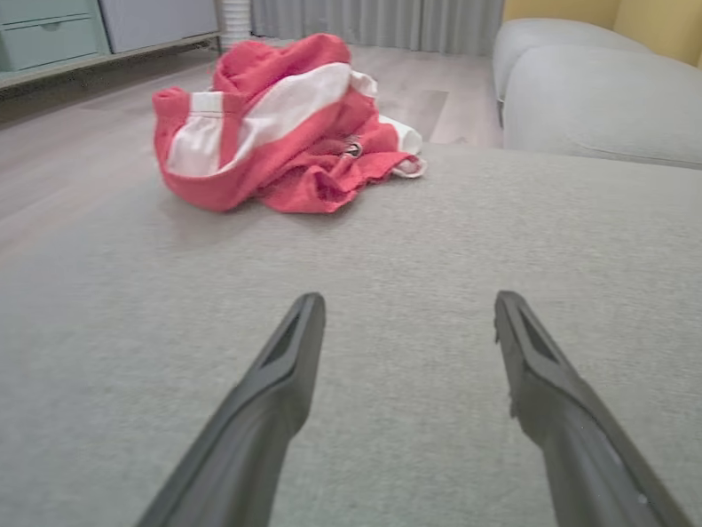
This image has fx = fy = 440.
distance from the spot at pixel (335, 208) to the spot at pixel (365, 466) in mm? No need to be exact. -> 181 millimeters
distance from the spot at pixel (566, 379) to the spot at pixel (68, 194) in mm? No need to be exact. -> 1474 millimeters
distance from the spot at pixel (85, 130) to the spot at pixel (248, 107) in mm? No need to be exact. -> 1698 millimeters
